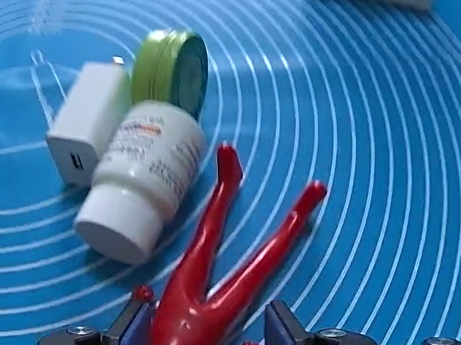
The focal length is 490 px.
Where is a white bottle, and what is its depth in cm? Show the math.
Position in the image: (146, 169)
Edge pixels: (101, 253), (180, 108)
Size in the image = sqrt((180 - 101)**2 + (253 - 108)**2) = 165 px
Physical size ~ 6.7 cm
Depth = focal length * physical size / size in the image = 490 * 6.7 / 165 = 19.9 cm
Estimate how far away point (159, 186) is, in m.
0.186
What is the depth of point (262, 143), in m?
0.238
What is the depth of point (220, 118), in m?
0.246
